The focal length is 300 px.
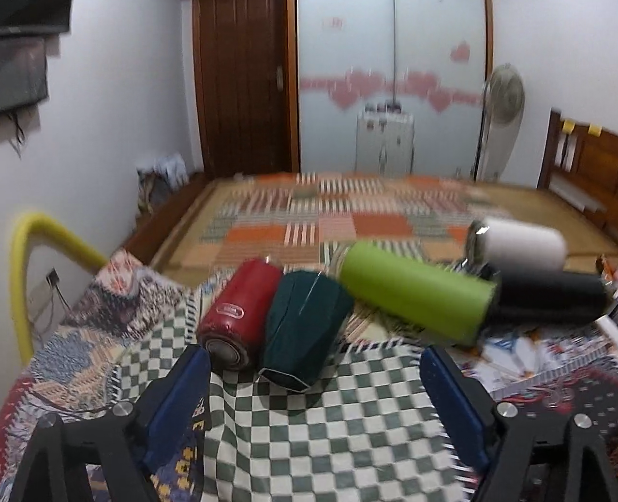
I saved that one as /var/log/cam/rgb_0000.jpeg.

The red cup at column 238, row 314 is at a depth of 234 millimeters.
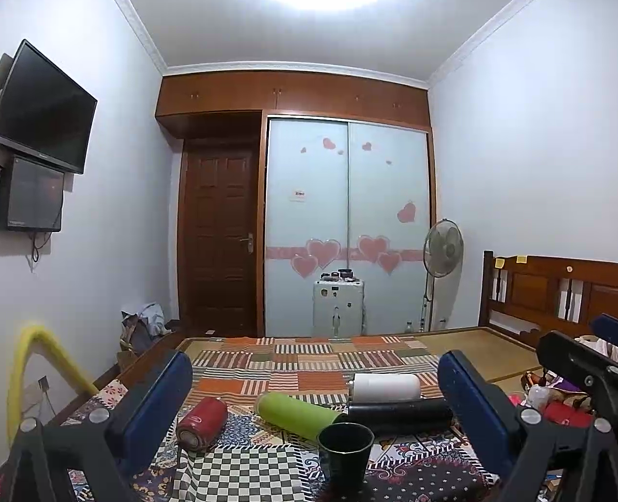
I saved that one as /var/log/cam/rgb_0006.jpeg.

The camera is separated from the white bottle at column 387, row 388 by 495 millimeters.
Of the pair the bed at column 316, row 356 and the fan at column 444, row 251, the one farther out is the fan.
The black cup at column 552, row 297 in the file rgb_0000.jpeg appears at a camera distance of 237 millimeters.
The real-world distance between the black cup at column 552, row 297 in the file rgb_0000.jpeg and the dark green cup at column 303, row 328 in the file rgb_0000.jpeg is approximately 267 millimeters.
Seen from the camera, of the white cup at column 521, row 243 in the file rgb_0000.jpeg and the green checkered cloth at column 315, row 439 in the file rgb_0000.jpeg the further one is the white cup.
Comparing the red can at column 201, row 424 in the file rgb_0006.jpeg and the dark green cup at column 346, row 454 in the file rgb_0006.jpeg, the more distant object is the red can.
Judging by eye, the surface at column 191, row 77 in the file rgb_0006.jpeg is 2267 millimeters from the camera.
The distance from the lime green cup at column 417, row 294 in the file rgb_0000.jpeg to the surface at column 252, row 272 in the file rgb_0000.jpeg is 160 millimeters.
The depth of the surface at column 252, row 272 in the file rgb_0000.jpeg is 287 millimeters.
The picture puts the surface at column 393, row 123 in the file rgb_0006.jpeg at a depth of 2468 millimeters.
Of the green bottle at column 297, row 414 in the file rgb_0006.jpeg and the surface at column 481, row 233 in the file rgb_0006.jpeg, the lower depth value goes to the green bottle at column 297, row 414 in the file rgb_0006.jpeg.
